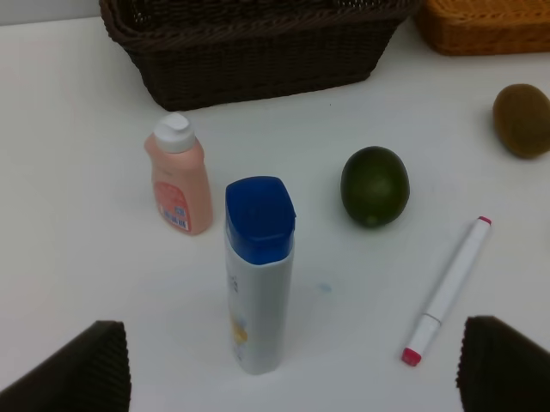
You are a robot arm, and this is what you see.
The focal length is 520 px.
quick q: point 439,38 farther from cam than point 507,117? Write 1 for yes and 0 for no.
1

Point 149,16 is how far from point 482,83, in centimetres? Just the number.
31.8

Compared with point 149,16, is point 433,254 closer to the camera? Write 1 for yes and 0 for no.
1

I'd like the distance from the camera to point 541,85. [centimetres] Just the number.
51.6

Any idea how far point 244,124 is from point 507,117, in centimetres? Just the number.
22.2

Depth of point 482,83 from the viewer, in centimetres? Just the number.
51.0

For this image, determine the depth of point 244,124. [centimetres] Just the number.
45.7

